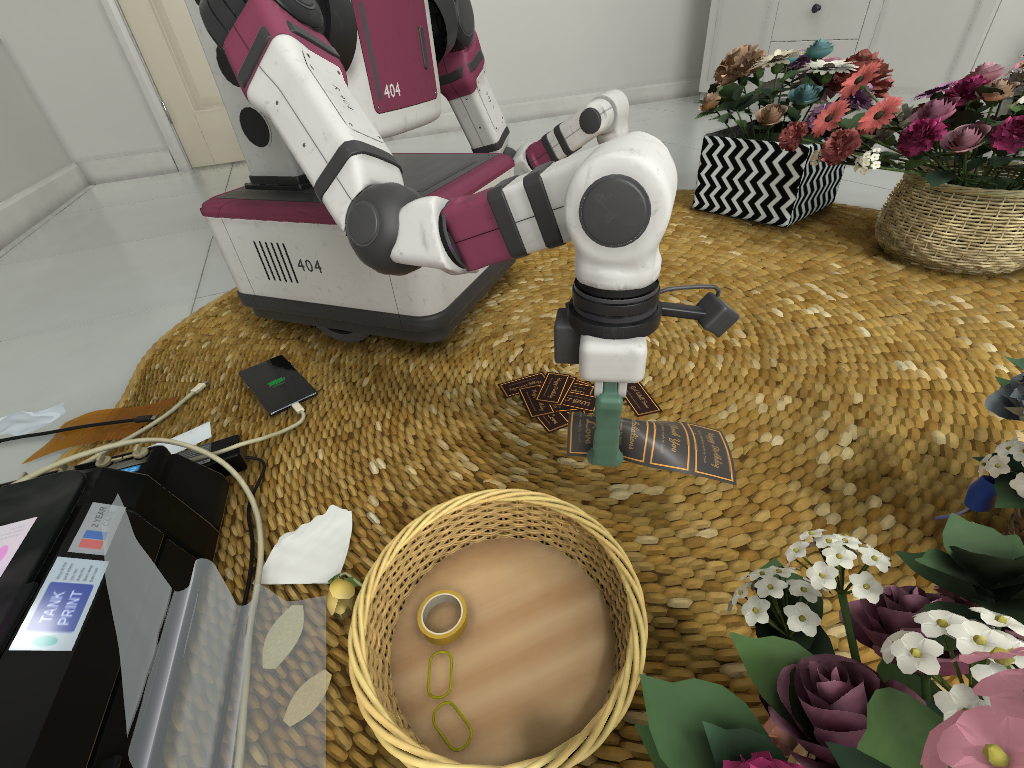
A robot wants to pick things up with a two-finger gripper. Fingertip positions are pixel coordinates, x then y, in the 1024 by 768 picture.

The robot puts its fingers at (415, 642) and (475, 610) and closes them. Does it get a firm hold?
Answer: Yes

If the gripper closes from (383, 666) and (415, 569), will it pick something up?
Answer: No

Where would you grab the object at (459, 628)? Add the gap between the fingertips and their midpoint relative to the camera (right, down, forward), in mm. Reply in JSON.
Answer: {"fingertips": [[427, 672], [457, 574]], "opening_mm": 87, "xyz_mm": [-60, 208, 412]}

